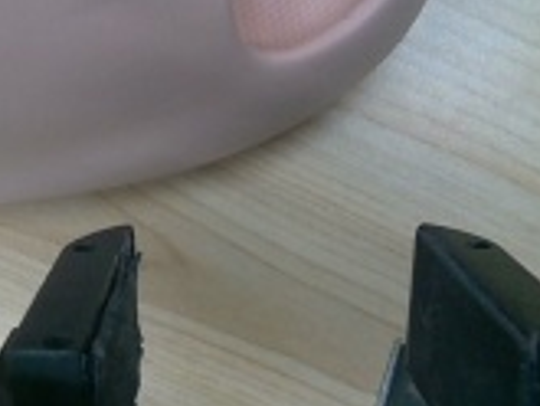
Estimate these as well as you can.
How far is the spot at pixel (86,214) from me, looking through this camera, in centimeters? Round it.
18 cm
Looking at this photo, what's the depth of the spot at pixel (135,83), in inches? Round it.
5 in
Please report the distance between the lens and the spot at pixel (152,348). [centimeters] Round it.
18 cm
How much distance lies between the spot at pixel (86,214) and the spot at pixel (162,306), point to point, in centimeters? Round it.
3 cm
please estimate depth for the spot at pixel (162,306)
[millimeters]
180 mm
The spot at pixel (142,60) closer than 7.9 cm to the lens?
No
